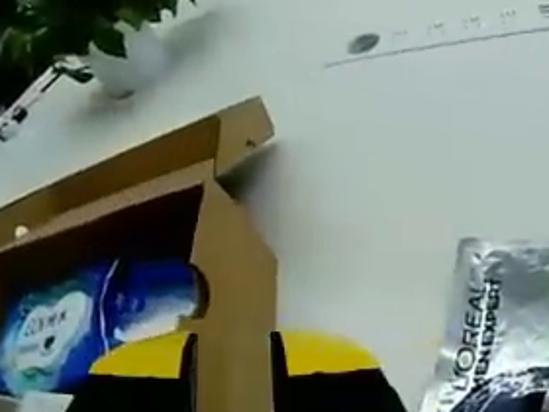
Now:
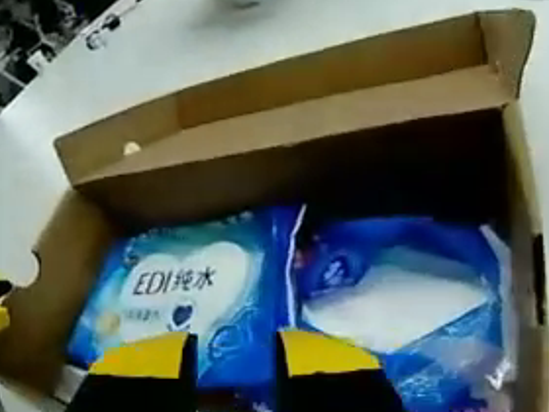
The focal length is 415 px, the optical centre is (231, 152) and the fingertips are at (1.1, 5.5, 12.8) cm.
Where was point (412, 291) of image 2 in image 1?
[176, 310]
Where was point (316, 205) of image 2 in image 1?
[128, 258]
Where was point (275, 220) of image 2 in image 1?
[102, 272]
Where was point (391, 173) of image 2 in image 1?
[162, 233]
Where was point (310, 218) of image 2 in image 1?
[123, 268]
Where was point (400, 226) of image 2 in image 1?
[175, 266]
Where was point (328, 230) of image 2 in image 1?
[135, 274]
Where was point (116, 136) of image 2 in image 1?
[9, 222]
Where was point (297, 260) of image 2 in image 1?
[114, 298]
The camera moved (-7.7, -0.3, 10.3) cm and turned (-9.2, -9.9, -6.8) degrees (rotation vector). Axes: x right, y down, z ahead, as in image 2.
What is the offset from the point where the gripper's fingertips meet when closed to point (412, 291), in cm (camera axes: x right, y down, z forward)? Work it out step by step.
In image 1: (176, 310)
Lens distortion: too large to triangulate
Depth ≈ 15.1 cm
Right of the camera ≈ 7.4 cm
Down from the camera ≈ 5.7 cm
From the fingertips = (right, down, depth) − fingertips = (7.4, 5.7, 15.1) − (1.1, 5.5, 12.8) = (6.3, 0.2, 2.3) cm
Between the fingers? no
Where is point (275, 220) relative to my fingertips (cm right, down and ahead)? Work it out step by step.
In image 1: (102, 272)
Lens distortion: too large to triangulate
Depth ≈ 21.5 cm
Right of the camera = (x − centre x) × depth / focal length = (275 − 231) × 21.5 / 415 = 2.3 cm
Down from the camera = (y − centre y) × depth / focal length = (220 − 152) × 21.5 / 415 = 3.5 cm
From the fingertips = (right, down, depth) − fingertips = (2.3, 3.5, 21.5) − (1.1, 5.5, 12.8) = (1.2, -2.0, 8.7) cm
Between the fingers? no
